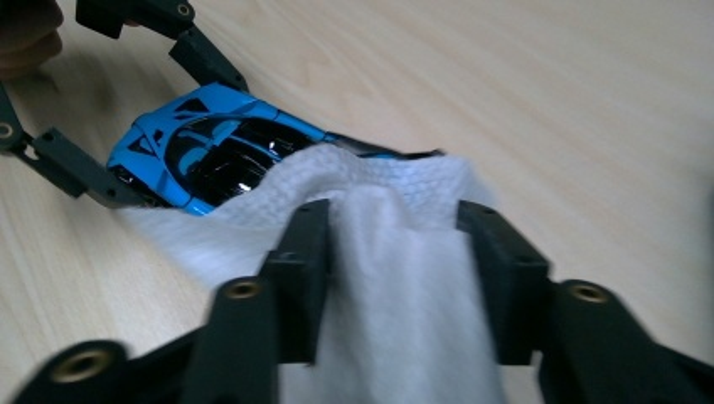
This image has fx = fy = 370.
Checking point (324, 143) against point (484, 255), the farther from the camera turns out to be point (324, 143).
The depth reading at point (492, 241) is 79 mm.
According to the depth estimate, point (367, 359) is 80 mm from the camera.
